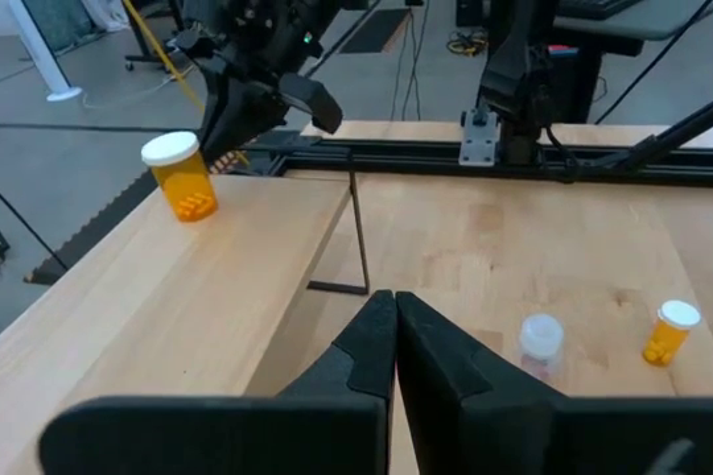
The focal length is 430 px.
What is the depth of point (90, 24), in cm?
465.9
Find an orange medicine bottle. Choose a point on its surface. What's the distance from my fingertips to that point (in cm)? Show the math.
Where the fingertips would meet: pixel (395, 316), depth: about 11.0 cm
Orange medicine bottle: pixel (679, 317), depth: about 34.1 cm
Forward = object depth - fingertip depth = 34.1 - 11.0 = 23.1 cm
Right of the fingertips: about 25.1 cm
Down from the fingertips: about 4.2 cm
Total distance = sqrt(forward^2 + right^2 + down^2) = sqrt(23.1^2 + 25.1^2 + 4.2^2) = 34.4 cm
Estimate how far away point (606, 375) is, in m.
0.373
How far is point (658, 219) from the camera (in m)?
0.517
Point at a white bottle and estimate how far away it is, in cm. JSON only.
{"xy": [542, 331], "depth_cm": 35.1}
